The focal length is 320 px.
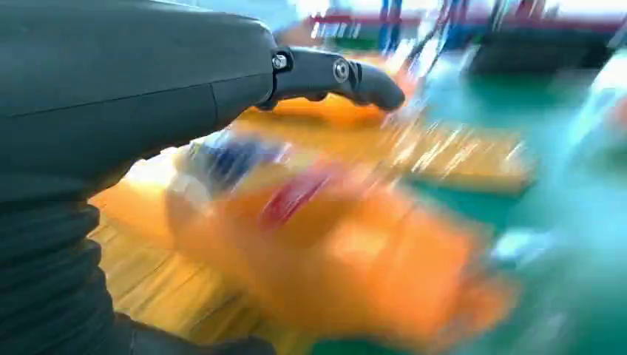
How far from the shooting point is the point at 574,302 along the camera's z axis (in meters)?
0.157

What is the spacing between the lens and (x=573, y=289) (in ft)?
0.536

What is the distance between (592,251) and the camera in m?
0.187

